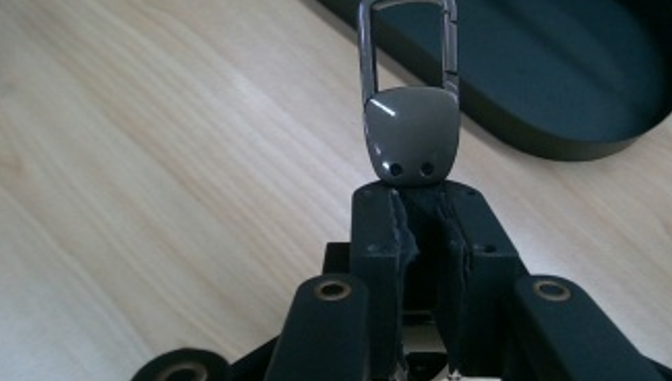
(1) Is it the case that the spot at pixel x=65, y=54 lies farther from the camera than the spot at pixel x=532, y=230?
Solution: Yes
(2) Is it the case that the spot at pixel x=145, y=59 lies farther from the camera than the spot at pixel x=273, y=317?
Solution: Yes
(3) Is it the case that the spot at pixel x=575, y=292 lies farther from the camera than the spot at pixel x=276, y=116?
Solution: No
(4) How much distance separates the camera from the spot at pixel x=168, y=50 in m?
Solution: 0.296 metres
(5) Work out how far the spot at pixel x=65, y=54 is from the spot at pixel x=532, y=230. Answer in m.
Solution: 0.306 metres
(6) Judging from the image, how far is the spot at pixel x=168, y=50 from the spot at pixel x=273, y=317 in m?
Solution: 0.181 metres
